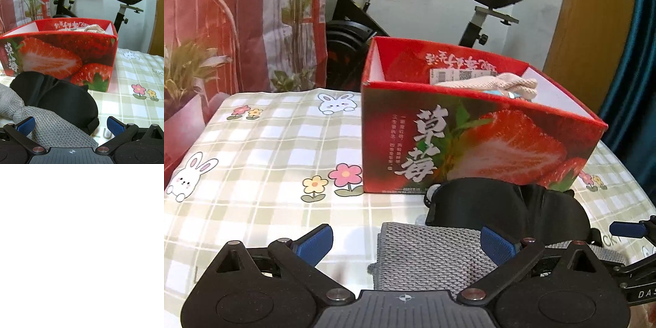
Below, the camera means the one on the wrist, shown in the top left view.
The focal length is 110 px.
In the real scene, the grey knitted cloth near (40, 118) and the black eye mask near (61, 97) are separated by 6.0 centimeters, point to point.
The vector from point (15, 117) to point (104, 108) has a length of 16.7 centimeters.
The estimated depth of the red strawberry-print box near (55, 57) from the camera is 21.4 centimeters.
Looking at the black eye mask near (61, 97) and the beige knitted cloth near (94, 29), what sits nearer the lens is the black eye mask.
From the lens, the grey knitted cloth near (40, 118) is about 13.5 centimeters away.
The scene depth at point (111, 86) is 26.4 centimeters.
